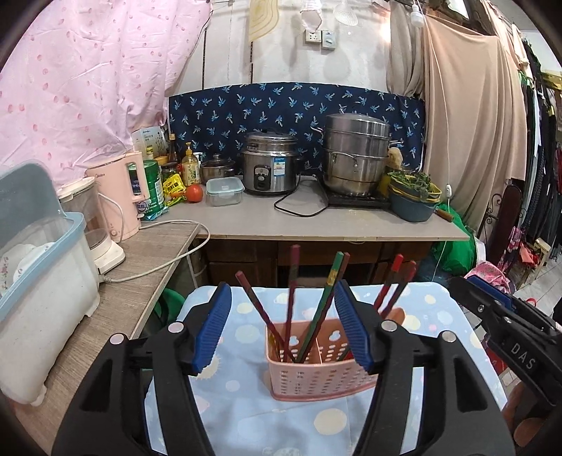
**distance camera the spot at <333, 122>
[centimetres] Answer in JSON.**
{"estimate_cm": 74.5}

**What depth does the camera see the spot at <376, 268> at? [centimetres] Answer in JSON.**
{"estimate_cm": 87.9}

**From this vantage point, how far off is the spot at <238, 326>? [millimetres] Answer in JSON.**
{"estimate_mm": 390}

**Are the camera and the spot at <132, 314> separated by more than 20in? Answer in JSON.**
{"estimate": false}

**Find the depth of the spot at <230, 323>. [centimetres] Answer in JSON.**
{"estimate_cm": 39.5}

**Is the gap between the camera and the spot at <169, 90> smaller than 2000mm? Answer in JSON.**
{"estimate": true}

